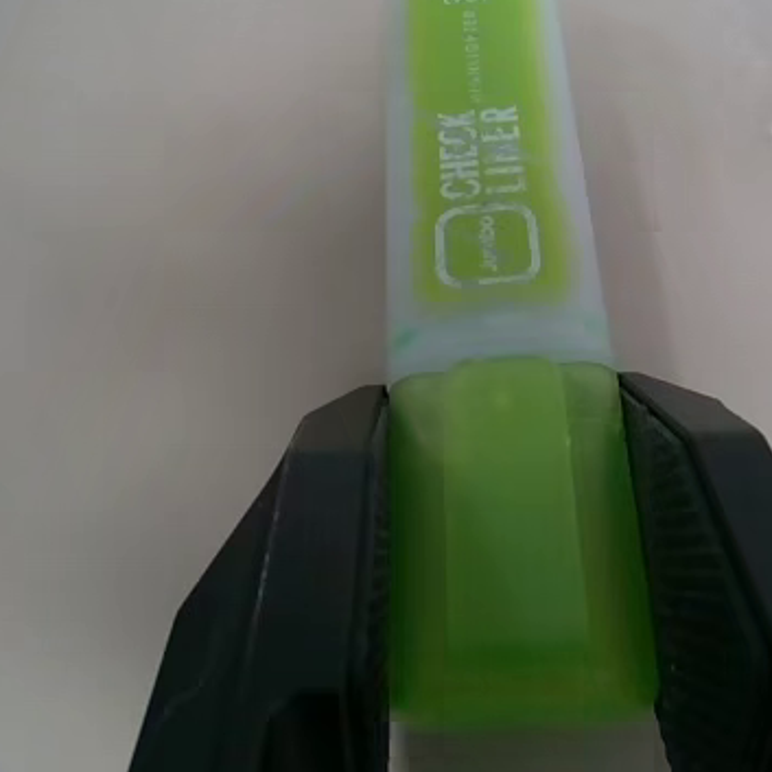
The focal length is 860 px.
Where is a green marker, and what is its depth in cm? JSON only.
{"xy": [519, 593], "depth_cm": 7.6}
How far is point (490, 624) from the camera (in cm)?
7.6
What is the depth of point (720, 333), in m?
0.115
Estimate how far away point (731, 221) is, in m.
0.125
